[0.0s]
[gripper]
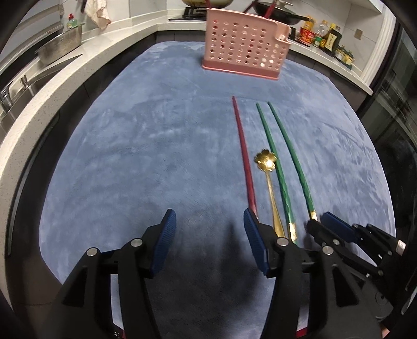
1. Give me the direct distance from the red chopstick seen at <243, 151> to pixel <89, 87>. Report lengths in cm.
approx. 38.7 cm
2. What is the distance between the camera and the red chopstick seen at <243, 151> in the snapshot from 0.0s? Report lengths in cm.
approx. 19.7 cm
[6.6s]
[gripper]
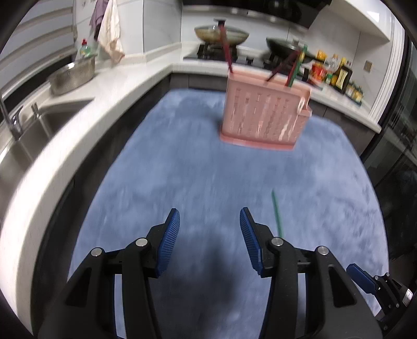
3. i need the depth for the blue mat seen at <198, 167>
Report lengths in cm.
approx. 29.2 cm
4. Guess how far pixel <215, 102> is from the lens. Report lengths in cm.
approx. 45.2 cm
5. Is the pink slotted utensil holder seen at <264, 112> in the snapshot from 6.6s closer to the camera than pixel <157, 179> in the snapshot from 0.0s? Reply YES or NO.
NO
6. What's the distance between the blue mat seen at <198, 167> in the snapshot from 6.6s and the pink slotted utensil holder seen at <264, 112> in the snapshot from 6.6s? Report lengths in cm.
approx. 16.2 cm
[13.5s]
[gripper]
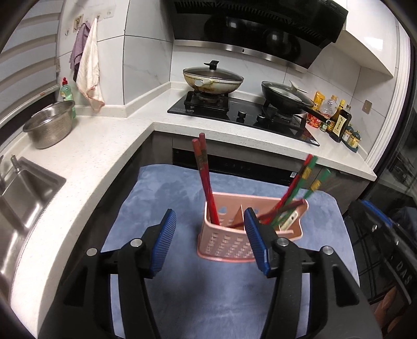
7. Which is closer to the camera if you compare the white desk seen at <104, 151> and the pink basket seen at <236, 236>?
the pink basket
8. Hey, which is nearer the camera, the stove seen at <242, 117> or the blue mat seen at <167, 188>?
the blue mat
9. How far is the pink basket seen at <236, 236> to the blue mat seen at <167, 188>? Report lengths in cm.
approx. 25.8 cm
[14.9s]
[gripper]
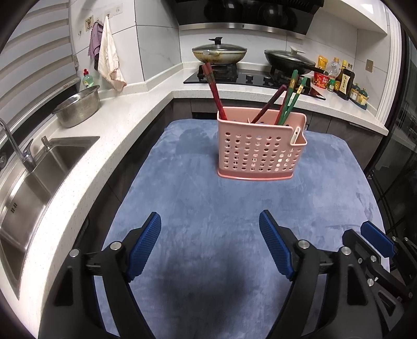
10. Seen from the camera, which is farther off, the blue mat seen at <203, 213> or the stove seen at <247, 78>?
the stove
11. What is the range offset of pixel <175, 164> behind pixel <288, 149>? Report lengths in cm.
approx. 11.0 cm
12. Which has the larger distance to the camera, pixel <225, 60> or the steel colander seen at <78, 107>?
pixel <225, 60>
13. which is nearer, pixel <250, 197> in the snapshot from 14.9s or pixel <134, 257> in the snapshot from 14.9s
pixel <134, 257> in the snapshot from 14.9s
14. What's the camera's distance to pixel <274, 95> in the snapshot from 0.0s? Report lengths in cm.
approx. 27.7 cm
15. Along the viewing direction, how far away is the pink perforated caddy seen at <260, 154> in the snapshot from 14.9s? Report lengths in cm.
approx. 30.0 cm
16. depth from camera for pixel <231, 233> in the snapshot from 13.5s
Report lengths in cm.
approx. 20.4 cm
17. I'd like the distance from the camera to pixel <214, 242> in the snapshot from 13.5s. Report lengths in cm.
approx. 23.7 cm
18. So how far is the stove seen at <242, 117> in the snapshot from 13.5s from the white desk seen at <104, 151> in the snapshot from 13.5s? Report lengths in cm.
approx. 57.3 cm
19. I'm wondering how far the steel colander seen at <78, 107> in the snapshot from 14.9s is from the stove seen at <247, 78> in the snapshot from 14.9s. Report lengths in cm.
approx. 79.8 cm
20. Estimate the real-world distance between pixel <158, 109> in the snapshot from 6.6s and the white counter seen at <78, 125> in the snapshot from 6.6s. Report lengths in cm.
approx. 22.4 cm
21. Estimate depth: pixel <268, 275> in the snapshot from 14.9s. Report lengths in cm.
approx. 21.3 cm
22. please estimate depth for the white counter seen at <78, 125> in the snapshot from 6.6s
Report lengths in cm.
approx. 25.8 cm
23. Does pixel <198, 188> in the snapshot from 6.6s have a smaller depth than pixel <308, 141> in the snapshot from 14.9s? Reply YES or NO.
YES
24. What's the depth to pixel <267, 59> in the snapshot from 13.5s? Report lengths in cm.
approx. 78.1 cm
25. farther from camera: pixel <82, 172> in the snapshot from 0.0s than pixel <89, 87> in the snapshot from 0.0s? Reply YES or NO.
NO
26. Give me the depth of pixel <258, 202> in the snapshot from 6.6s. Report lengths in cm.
approx. 25.2 cm
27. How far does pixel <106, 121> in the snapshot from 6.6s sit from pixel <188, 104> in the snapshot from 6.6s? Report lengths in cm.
approx. 23.8 cm
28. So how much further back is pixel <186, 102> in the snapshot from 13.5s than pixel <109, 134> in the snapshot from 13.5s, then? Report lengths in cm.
approx. 26.6 cm
